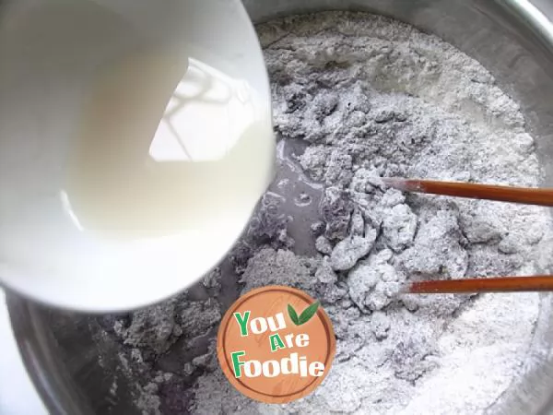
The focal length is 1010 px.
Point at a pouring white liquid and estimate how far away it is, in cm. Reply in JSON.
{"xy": [167, 149], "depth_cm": 37.0}
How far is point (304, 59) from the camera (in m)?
0.437
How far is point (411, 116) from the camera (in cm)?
42.7
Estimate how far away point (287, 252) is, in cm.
42.5
